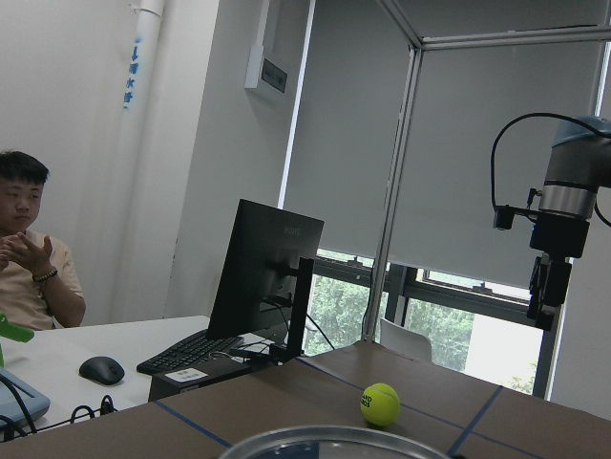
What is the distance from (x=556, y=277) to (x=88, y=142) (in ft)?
7.990

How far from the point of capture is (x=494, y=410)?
1.043m

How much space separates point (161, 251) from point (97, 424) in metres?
1.759

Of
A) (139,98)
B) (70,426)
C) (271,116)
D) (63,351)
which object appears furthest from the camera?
(271,116)

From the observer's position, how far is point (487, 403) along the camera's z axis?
1095 mm

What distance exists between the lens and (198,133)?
2283mm

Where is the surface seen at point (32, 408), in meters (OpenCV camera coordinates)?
(-0.503, 0.327, 0.812)

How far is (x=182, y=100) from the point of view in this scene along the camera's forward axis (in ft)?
7.779

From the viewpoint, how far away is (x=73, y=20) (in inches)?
90.48

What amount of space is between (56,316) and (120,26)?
68.87 inches

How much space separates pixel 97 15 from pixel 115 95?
16.34 inches

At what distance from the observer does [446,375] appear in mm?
1287

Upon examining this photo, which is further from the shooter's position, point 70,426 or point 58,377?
point 58,377

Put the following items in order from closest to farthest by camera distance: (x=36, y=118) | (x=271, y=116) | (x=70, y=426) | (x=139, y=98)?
(x=70, y=426)
(x=36, y=118)
(x=139, y=98)
(x=271, y=116)

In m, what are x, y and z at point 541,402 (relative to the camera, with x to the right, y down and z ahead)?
(0.637, 0.460, 1.191)

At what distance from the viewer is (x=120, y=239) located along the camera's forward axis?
8.143ft

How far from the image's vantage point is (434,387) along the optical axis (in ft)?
3.777

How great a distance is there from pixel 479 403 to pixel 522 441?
19.8 cm

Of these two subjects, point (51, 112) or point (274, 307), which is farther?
point (51, 112)

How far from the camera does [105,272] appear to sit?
2461mm

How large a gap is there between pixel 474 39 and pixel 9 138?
2.120 meters

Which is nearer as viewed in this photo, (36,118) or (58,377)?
(58,377)

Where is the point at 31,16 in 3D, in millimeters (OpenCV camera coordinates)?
(-1334, -1042, 2137)
